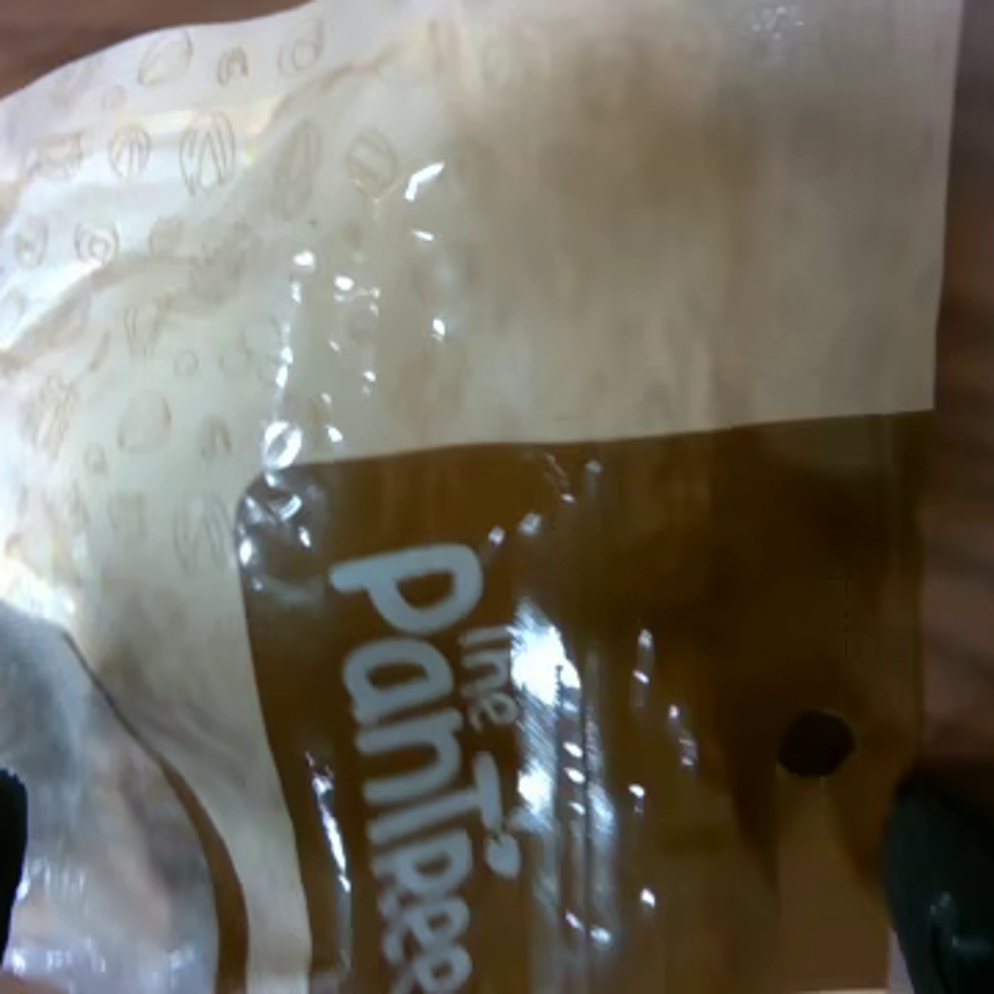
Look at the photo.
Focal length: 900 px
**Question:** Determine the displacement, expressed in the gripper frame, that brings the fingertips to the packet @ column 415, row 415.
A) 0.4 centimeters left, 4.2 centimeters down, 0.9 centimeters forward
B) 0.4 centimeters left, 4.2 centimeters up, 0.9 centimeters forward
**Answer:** B) 0.4 centimeters left, 4.2 centimeters up, 0.9 centimeters forward

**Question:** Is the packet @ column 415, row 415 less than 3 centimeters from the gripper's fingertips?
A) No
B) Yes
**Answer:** A) No

